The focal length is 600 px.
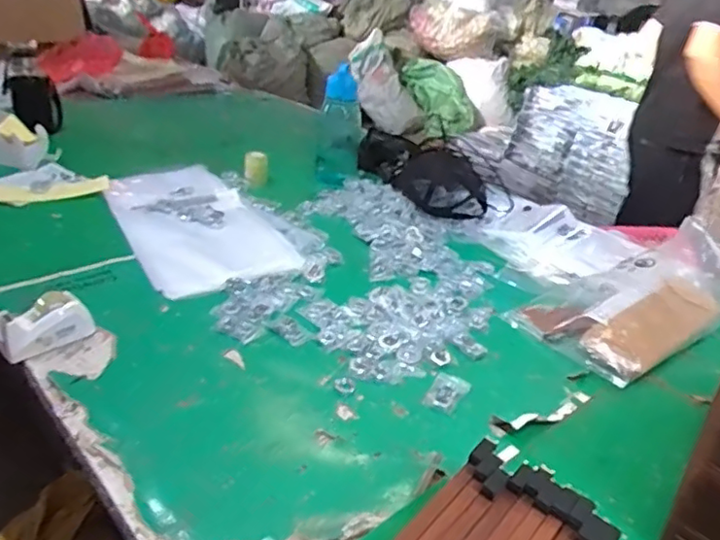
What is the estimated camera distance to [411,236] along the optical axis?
4.145 ft

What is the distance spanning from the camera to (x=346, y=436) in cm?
74.2

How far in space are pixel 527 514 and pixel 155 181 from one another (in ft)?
3.556

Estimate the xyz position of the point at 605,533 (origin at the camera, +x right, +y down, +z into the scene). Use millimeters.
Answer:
(233, 251, 570)

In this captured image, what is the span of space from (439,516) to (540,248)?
81.9 centimetres

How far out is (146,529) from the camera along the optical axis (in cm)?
61.0

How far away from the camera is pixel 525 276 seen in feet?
3.896

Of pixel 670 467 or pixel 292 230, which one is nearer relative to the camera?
pixel 670 467

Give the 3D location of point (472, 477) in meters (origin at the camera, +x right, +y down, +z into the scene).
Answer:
(0.116, 0.213, 0.618)

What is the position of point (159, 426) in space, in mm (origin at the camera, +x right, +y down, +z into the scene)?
(-242, 190, 730)

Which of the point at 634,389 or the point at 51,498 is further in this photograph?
the point at 51,498

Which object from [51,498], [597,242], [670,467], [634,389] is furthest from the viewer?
[597,242]

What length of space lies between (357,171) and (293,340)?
75.5cm

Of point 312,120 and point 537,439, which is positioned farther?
point 312,120

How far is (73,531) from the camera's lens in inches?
43.77

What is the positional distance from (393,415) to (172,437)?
279mm

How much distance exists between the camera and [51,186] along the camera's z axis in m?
1.253

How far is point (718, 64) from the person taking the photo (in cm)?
169.8

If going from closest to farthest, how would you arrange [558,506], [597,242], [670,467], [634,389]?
[558,506]
[670,467]
[634,389]
[597,242]

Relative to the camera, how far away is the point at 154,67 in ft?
7.991

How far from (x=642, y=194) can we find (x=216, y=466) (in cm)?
176.4

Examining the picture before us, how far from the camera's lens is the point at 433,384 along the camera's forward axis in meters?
0.853

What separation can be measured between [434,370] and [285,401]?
0.766 feet
